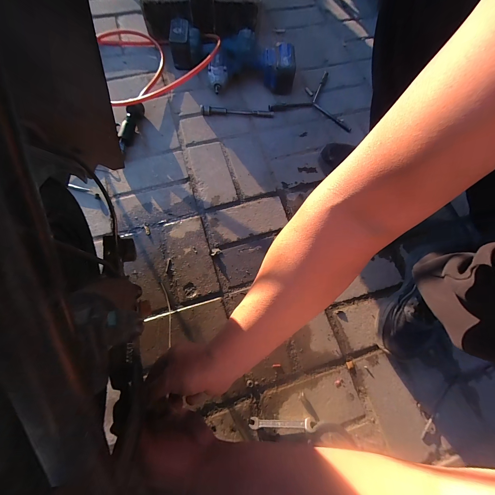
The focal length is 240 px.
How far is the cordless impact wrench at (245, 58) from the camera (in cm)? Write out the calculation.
Opposite edges: (208, 66), (296, 66)
Real size parallel to the image plane ≈ 24.9 cm
Size in pixels = 296 − 208 = 88 px
Depth = focal length × real size / size in pixels = 240 × 24.9 / 88 = 67.9 cm
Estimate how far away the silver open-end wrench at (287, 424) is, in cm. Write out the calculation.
Opposite edges: (248, 422), (316, 425)
Real size parallel to the image plane ≈ 12.2 cm
Size in pixels = √((316 − 248)² + (425 − 422)²) = 68 px
Depth = focal length × real size / size in pixels = 240 × 12.2 / 68 = 43.1 cm
